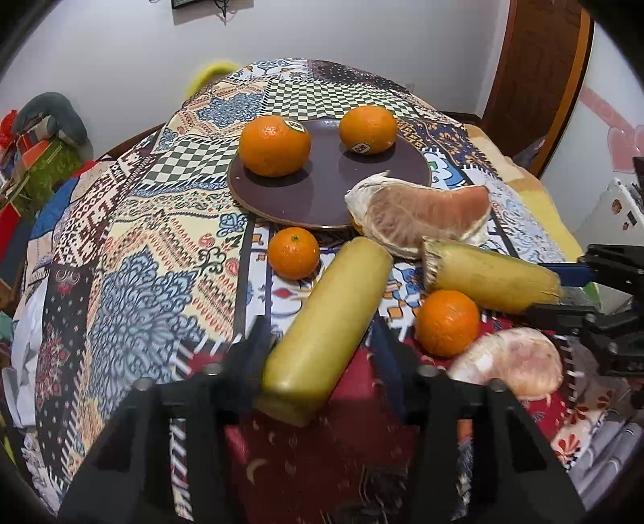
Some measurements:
<question>Of pixel [268, 281] and pixel [482, 391], is the latter farther from the camera?</question>
<answer>No.</answer>
<question>Which of pixel [221, 188] and pixel [323, 216] is at the front, depth-wise?</question>
<answer>pixel [323, 216]</answer>
<question>I'd like the distance from the camera to pixel [377, 432]. I need it in inches.</question>
<answer>3.7</answer>
<question>Range to pixel [314, 420]? I need it in inches.</question>
<answer>4.0</answer>
<question>How much distance lies between pixel [482, 391] and pixel [258, 188], point to point? I need it in inches.</question>
<answer>8.5</answer>
<question>Estimate how far pixel [323, 216] lies from pixel [268, 281] in the physical scene. I need it in inches.</question>
<answer>2.5</answer>
